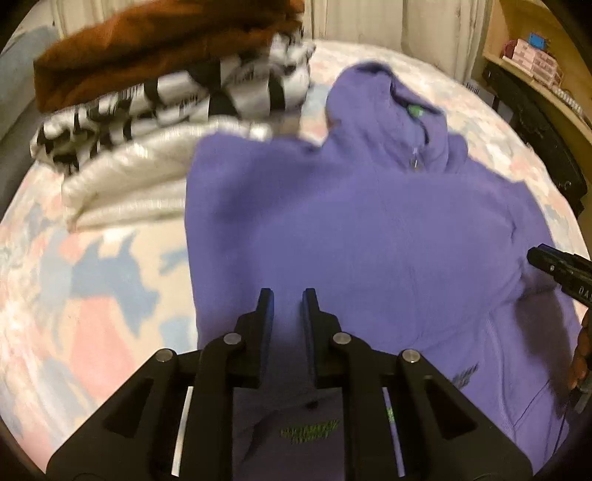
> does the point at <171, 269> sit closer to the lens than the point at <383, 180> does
yes
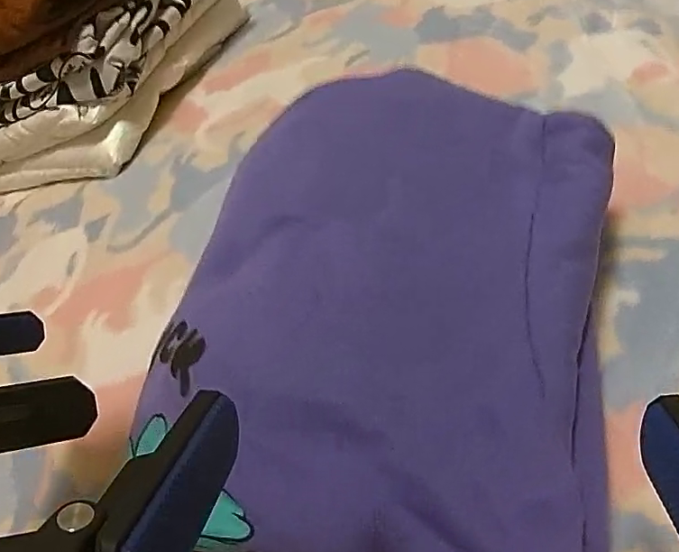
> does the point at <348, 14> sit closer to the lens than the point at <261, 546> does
no
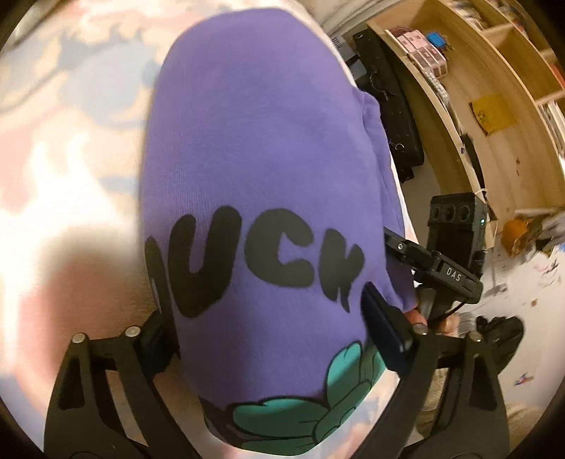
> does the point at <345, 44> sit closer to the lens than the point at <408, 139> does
no
